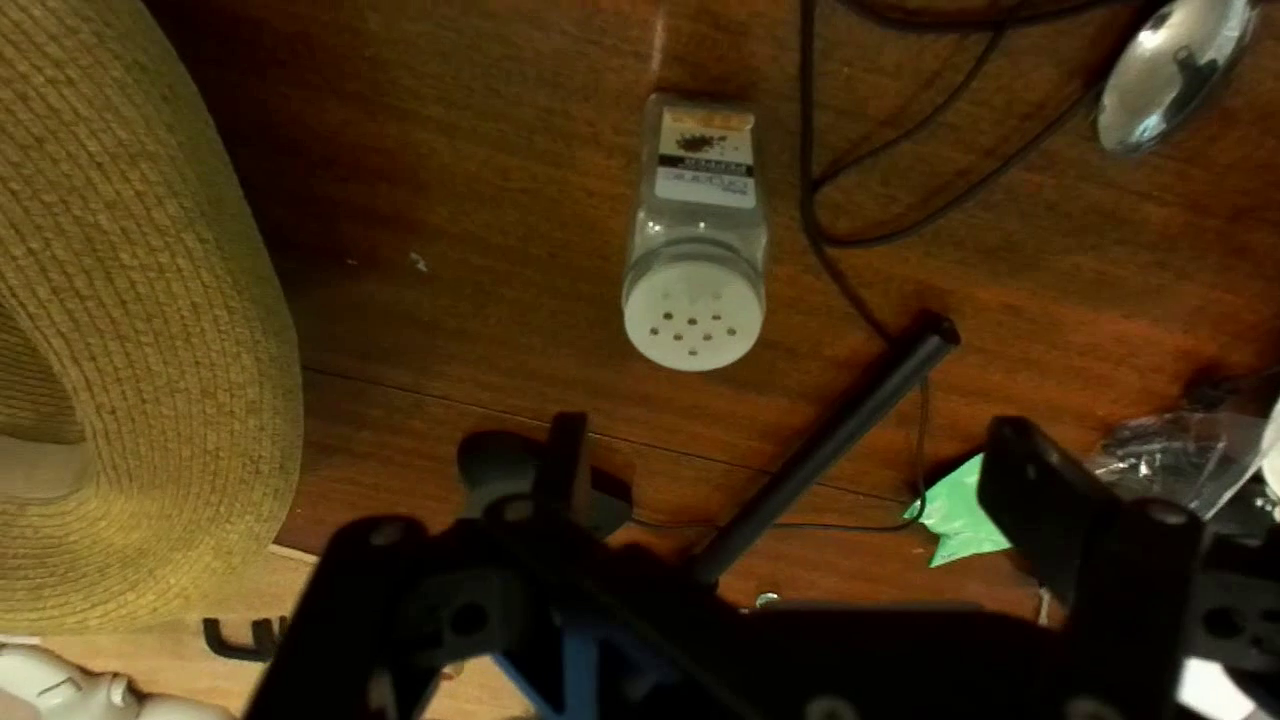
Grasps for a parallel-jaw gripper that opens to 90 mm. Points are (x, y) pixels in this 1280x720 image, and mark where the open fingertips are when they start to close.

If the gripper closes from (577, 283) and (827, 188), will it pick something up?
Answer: Yes

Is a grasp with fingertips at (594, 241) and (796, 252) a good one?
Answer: Yes

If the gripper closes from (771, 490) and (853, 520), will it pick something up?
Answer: No

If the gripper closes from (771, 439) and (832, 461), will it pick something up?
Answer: Yes

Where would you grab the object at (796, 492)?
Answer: [[761, 428], [842, 470]]

